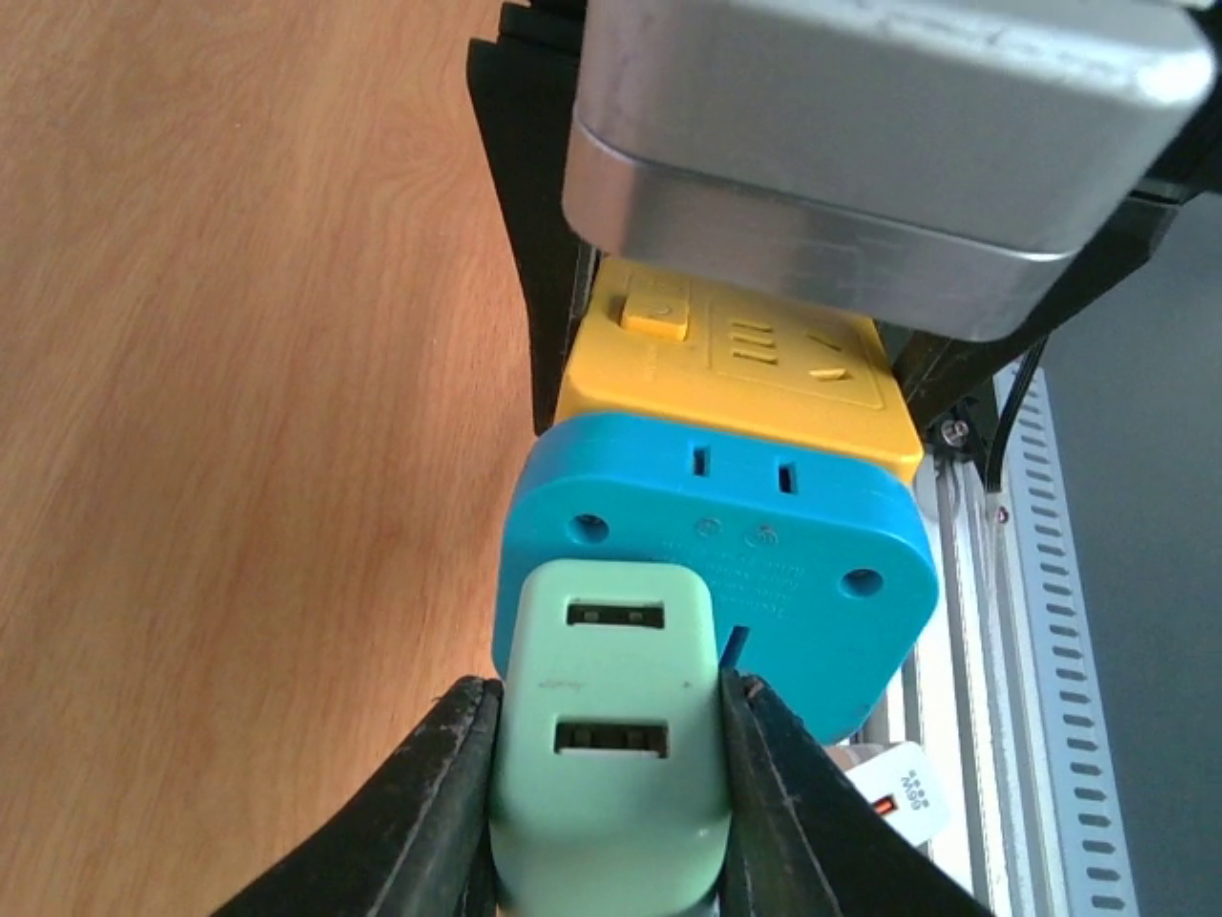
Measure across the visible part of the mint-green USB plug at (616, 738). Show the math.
Actual span ≈ 2.4 cm
Edges: (499, 738), (720, 738)
Apparent span = 720 − 499 = 221 px
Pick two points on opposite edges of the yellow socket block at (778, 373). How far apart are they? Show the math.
Actual span ≈ 5.7 cm
Edges: (577, 338), (899, 394)
Apparent span = √((899 − 577)² + (394 − 338)²) = 327 px
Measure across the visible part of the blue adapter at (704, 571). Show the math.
Actual span ≈ 6.4 cm
Edges: (504, 528), (927, 619)
Apparent span = √((927 − 504)² + (619 − 528)²) = 433 px
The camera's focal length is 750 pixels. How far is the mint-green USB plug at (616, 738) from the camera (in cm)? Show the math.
Depth = focal length × actual span ÷ apparent span = 750 × 2.4 ÷ 221 = 8.1 cm
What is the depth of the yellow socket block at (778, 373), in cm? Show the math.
Depth = focal length × actual span ÷ apparent span = 750 × 5.7 ÷ 327 = 13.1 cm
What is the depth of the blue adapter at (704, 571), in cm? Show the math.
Depth = focal length × actual span ÷ apparent span = 750 × 6.4 ÷ 433 = 11.1 cm
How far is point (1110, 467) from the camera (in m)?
0.445
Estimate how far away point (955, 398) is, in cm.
13.7
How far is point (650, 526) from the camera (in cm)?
10.6
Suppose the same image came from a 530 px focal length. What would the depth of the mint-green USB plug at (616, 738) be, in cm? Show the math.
Depth = focal length × actual span ÷ apparent span = 530 × 2.4 ÷ 221 = 5.8 cm
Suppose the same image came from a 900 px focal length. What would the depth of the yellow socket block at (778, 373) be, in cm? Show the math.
Depth = focal length × actual span ÷ apparent span = 900 × 5.7 ÷ 327 = 15.7 cm
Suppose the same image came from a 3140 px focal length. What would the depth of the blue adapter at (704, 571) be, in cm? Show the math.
Depth = focal length × actual span ÷ apparent span = 3140 × 6.4 ÷ 433 = 46.4 cm
